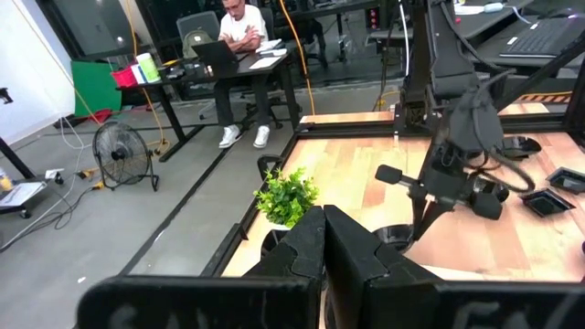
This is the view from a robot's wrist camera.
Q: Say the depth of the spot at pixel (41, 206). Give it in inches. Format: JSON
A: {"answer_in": 94.7}
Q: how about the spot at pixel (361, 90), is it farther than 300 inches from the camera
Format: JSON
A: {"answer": false}
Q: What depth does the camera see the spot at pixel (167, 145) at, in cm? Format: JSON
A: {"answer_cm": 292.6}
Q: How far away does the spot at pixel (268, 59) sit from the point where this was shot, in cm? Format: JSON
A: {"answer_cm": 210.2}
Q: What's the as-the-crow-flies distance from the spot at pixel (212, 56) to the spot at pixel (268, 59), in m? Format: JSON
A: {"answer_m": 0.444}
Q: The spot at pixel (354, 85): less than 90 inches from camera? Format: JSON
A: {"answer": false}
